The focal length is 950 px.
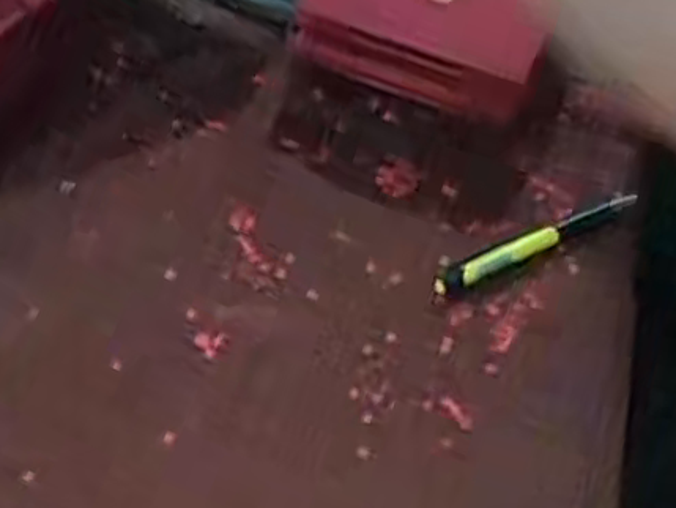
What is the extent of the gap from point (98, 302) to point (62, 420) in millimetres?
63

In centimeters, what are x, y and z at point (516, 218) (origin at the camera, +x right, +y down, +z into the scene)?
(10.2, -2.0, 54.0)

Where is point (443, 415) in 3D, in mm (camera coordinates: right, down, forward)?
(51, 77, 454)

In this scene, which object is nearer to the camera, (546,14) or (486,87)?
(546,14)

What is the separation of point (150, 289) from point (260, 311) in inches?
2.29

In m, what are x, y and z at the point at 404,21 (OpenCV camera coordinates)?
(0.037, -0.129, 0.528)

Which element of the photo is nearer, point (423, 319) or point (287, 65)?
point (423, 319)

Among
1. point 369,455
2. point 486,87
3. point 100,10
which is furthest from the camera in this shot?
point 100,10

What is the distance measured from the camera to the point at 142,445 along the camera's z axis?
447 mm

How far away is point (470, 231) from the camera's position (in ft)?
1.725

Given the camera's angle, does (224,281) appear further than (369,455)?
Yes

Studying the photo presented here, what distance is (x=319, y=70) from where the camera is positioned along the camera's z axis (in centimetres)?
59.3

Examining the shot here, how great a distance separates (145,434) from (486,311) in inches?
7.14

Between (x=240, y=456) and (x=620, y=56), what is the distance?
294 mm

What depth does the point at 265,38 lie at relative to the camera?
1.999 feet

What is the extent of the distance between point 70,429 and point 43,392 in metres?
0.025

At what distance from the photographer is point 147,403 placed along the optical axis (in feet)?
1.502

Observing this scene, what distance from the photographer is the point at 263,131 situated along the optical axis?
560 millimetres

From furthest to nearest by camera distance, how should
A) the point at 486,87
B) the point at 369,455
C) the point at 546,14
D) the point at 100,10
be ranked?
the point at 100,10 → the point at 486,87 → the point at 546,14 → the point at 369,455

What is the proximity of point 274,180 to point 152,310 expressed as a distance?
0.102 m

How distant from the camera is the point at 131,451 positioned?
44.5 centimetres

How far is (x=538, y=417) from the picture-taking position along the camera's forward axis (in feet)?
1.528

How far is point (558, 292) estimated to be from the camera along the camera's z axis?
50.8cm
